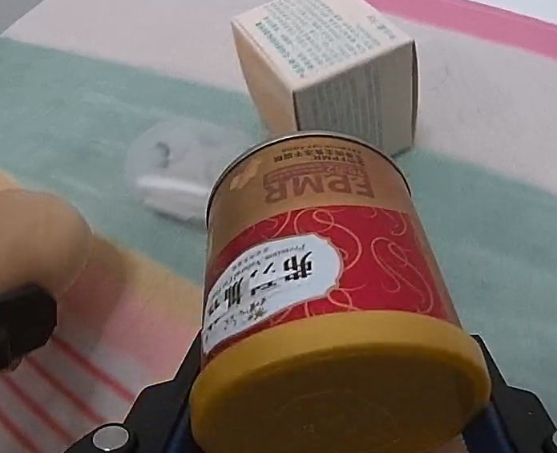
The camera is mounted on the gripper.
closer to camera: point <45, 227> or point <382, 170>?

Point <382, 170>

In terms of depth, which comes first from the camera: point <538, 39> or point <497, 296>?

Point <497, 296>

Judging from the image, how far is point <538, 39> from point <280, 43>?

About 141 mm

